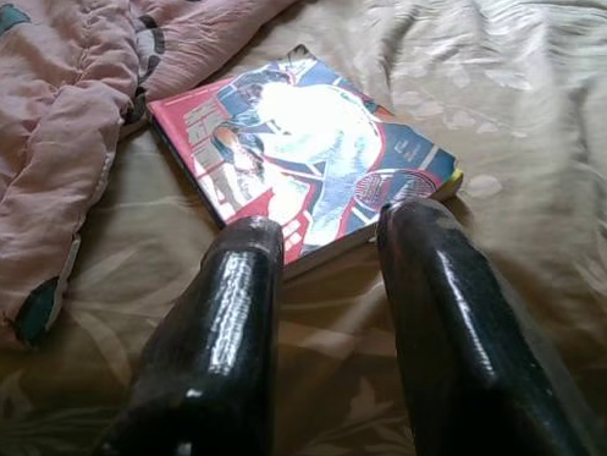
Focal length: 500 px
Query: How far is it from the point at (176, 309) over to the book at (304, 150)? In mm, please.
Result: about 288 millimetres
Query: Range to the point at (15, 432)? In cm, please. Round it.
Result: about 31 centimetres
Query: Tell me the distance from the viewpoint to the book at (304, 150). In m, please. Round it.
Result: about 0.35 metres
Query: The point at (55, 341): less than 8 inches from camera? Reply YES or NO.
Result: NO
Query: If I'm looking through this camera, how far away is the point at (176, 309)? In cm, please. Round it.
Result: about 7 centimetres
